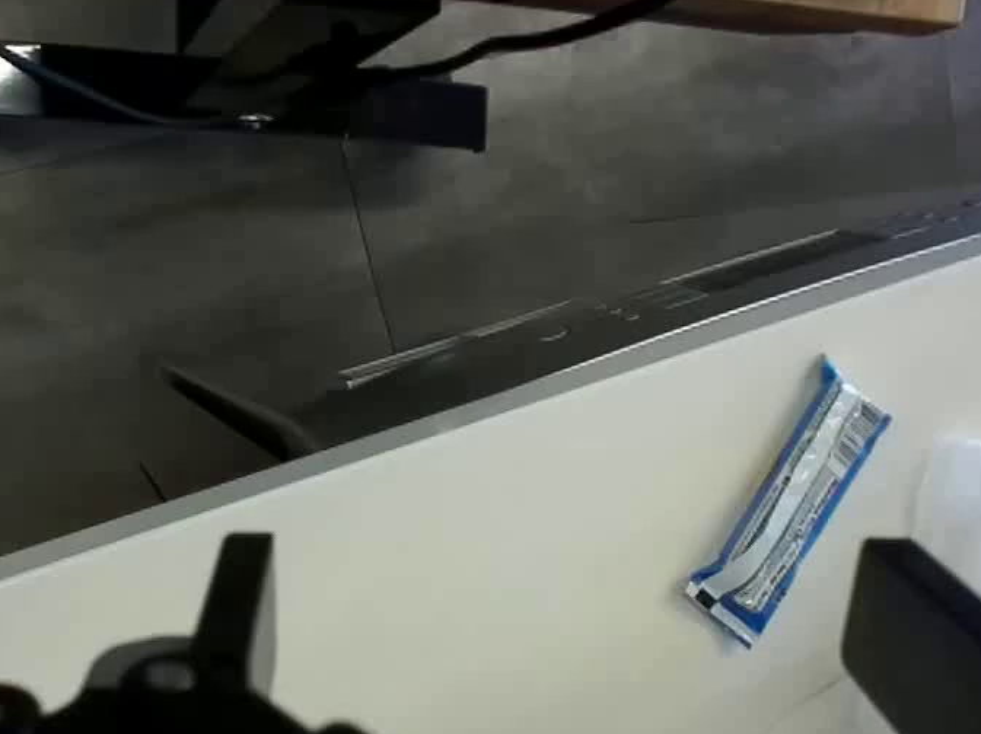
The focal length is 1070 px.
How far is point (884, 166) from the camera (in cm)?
157.0
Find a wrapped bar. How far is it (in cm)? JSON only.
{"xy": [787, 506], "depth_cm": 50.4}
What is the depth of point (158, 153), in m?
1.267
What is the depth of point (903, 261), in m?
0.535
